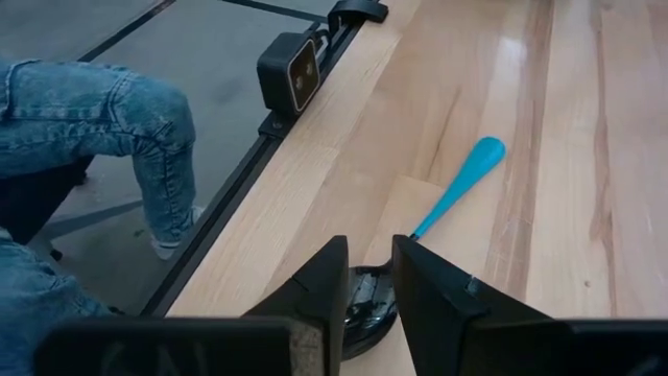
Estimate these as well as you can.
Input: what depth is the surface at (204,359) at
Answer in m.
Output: 0.04 m
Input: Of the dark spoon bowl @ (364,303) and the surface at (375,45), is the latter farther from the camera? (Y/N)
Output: Y
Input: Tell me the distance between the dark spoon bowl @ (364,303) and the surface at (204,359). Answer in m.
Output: 0.14 m
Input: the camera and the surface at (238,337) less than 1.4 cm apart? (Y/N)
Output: N
